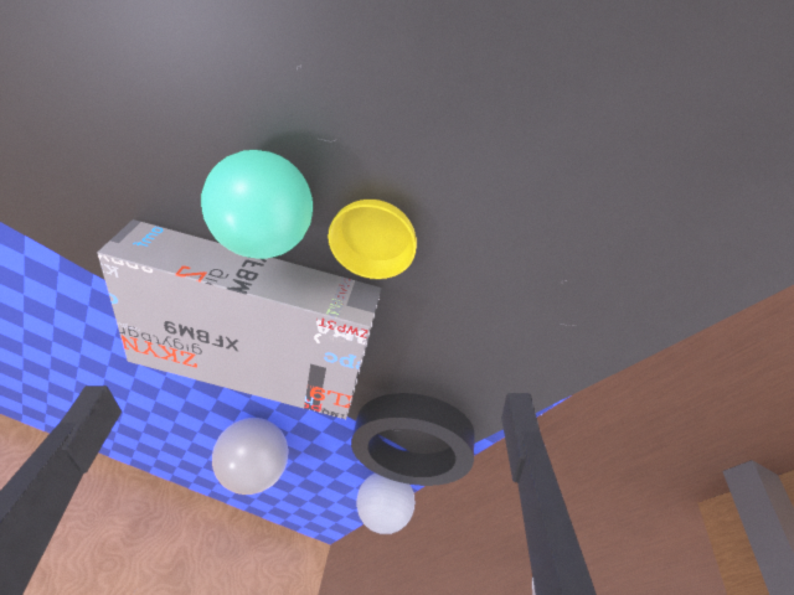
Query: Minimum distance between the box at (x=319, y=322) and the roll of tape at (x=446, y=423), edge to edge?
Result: 25 millimeters
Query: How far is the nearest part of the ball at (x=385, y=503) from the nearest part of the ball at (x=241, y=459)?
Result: 76 millimeters
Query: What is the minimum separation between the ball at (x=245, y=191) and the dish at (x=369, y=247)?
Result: 13 millimeters
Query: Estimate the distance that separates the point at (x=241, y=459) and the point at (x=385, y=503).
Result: 137 millimeters
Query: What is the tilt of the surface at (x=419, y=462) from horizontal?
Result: 90 degrees
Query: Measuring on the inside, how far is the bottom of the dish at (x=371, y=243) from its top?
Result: 12 millimeters
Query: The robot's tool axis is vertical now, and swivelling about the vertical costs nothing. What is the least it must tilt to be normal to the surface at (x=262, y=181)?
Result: 62 degrees
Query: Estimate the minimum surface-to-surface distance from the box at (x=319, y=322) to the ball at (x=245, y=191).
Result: 30 millimeters
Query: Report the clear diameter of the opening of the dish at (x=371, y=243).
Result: 49 millimeters
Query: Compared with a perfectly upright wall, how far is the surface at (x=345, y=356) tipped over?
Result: 90 degrees
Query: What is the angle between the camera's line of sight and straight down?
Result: 42 degrees
